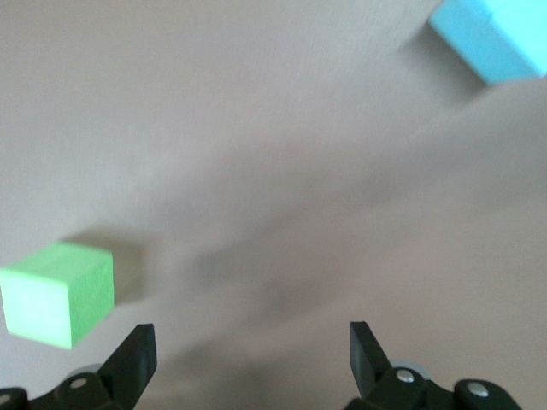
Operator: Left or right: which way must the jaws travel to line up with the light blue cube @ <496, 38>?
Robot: Right
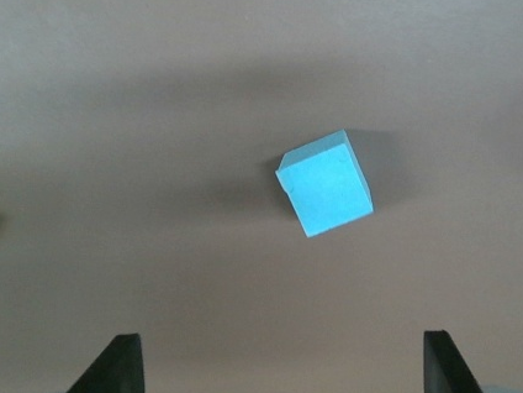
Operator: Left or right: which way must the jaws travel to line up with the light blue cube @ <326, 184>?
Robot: Right
